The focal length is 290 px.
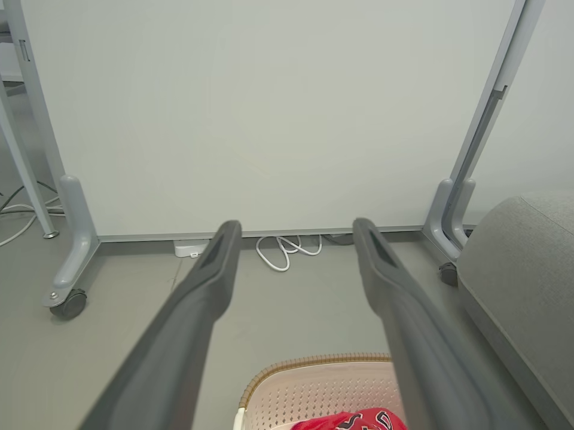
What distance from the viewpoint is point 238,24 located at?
0.54 meters

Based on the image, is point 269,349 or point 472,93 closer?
point 269,349

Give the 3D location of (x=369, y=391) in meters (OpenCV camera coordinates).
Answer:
(0.133, 0.284, 0.461)

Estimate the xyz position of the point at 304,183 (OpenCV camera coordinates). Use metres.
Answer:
(0.045, -0.081, 0.750)

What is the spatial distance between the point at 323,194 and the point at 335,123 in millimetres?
192

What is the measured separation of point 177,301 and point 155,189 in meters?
0.70

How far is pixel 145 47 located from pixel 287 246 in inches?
23.47

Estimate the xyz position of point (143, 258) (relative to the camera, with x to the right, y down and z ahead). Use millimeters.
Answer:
(-383, 118, 809)

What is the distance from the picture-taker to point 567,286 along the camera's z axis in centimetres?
40.2

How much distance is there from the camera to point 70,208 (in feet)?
2.27

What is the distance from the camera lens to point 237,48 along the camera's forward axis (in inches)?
22.14

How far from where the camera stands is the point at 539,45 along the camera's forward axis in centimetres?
61.3

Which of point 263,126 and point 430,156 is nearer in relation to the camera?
point 263,126

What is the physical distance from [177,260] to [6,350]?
371 mm

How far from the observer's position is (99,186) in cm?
68.6

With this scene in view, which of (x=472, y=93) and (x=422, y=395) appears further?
(x=472, y=93)

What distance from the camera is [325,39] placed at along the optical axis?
571 mm

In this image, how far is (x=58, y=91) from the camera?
566mm

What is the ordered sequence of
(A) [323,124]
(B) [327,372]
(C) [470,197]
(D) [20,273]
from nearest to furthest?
1. (B) [327,372]
2. (A) [323,124]
3. (D) [20,273]
4. (C) [470,197]

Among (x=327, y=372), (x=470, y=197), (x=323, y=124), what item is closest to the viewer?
(x=327, y=372)

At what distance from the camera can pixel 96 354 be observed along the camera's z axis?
579 mm

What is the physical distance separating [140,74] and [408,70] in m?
0.56

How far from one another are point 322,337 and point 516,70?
78.4cm
